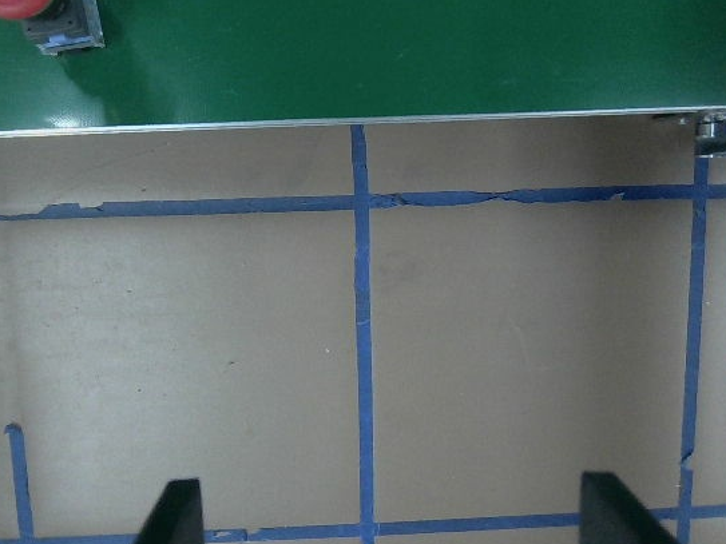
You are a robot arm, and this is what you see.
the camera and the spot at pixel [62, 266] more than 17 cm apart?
yes
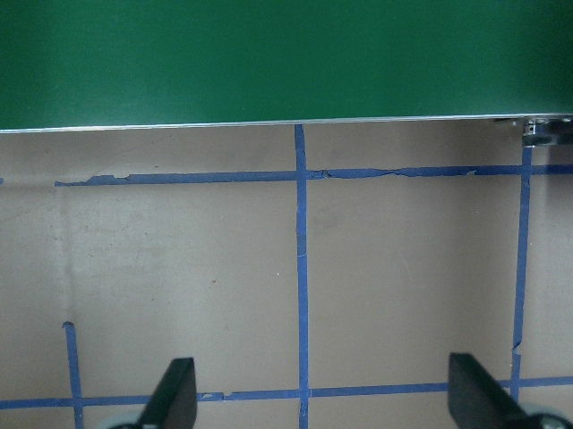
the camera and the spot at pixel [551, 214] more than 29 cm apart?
yes
